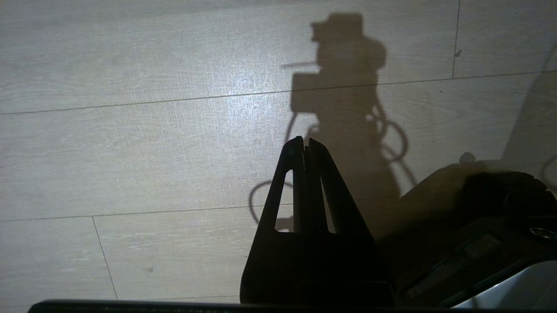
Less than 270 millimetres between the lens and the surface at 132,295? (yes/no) No
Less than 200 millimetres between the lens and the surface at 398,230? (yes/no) No
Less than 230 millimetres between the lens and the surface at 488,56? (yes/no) No
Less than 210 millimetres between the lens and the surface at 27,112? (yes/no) No
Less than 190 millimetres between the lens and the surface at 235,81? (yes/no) No
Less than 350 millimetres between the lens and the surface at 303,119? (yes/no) No
